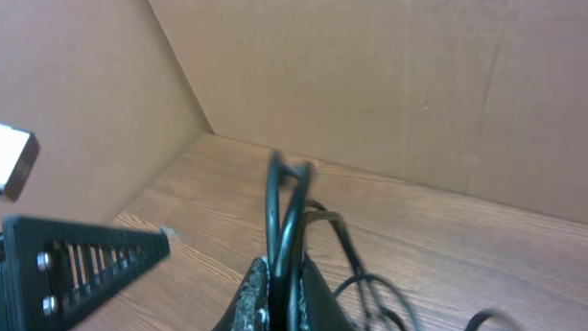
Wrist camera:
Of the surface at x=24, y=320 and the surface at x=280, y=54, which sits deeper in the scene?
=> Of the surface at x=24, y=320 and the surface at x=280, y=54, the more remote from the camera is the surface at x=280, y=54.
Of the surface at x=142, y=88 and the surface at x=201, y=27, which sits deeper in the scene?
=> Of the surface at x=142, y=88 and the surface at x=201, y=27, the more remote from the camera is the surface at x=142, y=88.
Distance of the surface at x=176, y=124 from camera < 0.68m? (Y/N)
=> N
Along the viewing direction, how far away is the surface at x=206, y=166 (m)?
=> Looking through the camera, the surface at x=206, y=166 is about 1.006m away.
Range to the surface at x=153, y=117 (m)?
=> Looking through the camera, the surface at x=153, y=117 is about 0.999m away.
